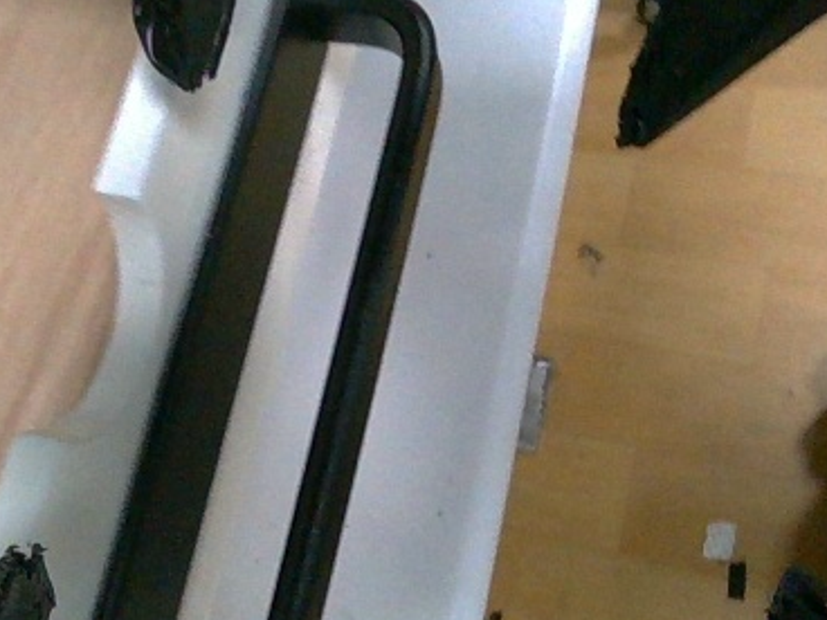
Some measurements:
<question>Which direction and how far sideways to align the fingertips with the handle at (x=335, y=380)?</question>
<answer>To line the gripper up with the handle at (x=335, y=380), it needs to move 0.5 centimetres left.</answer>
<question>Ignoring left-right and up-down, how far ahead of the fingers along the gripper's axis is the handle at (x=335, y=380)?</question>
<answer>The approach-axis offset between the TCP and the handle at (x=335, y=380) is 5.6 centimetres.</answer>
